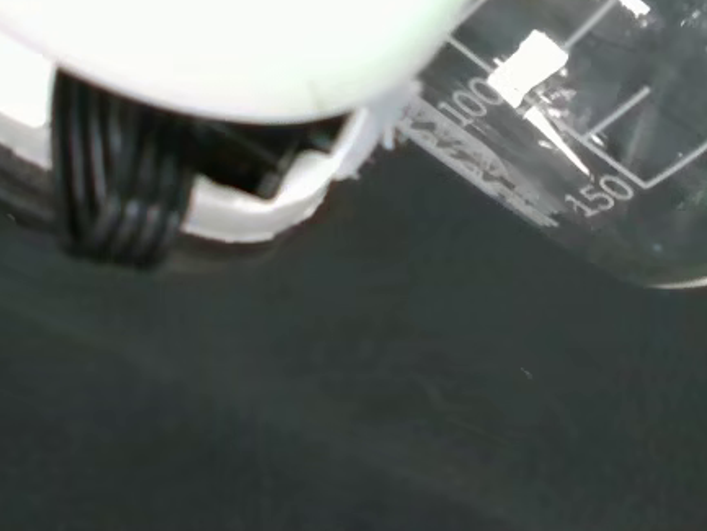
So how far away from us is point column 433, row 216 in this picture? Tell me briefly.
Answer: Relative to the camera, point column 433, row 216 sits at a depth of 31.2 cm.
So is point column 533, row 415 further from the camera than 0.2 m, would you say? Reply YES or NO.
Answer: YES
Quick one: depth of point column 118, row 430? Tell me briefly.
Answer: Point column 118, row 430 lies at roughly 24.7 cm from the camera.
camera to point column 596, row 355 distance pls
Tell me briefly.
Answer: The range from the camera to point column 596, row 355 is 32.8 cm.
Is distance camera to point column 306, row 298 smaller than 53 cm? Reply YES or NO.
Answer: YES
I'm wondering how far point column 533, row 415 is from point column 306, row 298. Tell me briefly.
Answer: A string stretched from point column 306, row 298 to point column 533, row 415 would measure 8.2 cm.
